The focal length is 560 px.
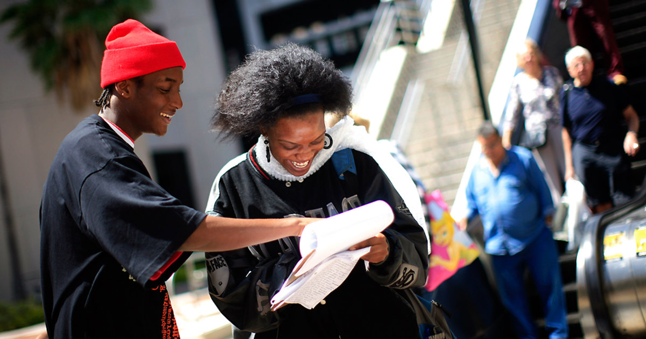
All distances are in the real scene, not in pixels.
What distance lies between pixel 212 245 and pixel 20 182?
15440 mm

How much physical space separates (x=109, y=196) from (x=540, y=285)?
407cm

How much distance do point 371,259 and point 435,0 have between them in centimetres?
1054

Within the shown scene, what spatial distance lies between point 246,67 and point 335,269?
881 mm

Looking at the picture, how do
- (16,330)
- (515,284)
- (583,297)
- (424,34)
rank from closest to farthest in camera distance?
(583,297) → (515,284) → (16,330) → (424,34)

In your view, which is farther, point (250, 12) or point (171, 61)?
point (250, 12)

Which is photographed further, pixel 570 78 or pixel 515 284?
pixel 570 78

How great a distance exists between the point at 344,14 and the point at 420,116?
11587 millimetres

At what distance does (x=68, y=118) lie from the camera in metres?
15.9

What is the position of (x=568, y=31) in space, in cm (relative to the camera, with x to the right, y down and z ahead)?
(330, -186, 759)

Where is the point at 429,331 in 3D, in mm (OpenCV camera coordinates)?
(420, 639, 2227)

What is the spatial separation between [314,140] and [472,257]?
92.5 inches

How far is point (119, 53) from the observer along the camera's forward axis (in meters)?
1.89

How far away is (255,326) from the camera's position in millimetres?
2068

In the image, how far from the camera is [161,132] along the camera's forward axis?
2000mm

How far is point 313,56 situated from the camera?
7.38 feet

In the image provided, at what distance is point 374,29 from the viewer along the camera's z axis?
10.7 metres

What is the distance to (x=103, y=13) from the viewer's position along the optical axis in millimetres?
13477

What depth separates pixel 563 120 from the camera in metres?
5.34

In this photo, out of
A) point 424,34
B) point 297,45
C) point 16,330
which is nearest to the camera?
point 297,45

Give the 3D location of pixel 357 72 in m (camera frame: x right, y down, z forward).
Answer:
(0.64, -1.82, 10.63)

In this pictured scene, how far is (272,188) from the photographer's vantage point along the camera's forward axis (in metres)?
2.18

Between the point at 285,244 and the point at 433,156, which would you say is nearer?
the point at 285,244
